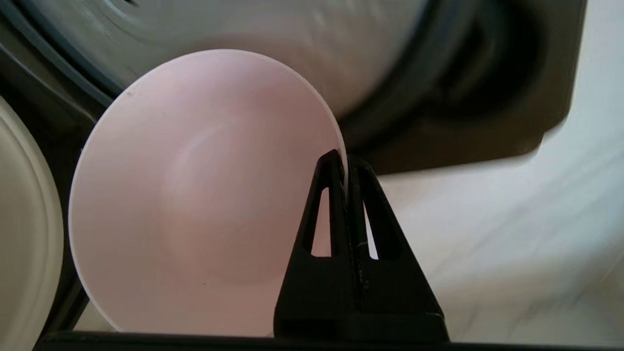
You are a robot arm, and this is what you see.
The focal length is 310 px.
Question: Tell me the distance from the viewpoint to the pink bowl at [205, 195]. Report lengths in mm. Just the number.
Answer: 192

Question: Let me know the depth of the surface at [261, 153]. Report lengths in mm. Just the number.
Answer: 185

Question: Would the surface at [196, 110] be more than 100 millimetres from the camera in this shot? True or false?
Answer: true

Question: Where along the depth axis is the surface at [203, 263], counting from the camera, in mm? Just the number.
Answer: 191

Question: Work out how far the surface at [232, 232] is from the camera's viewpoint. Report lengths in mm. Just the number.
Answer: 193

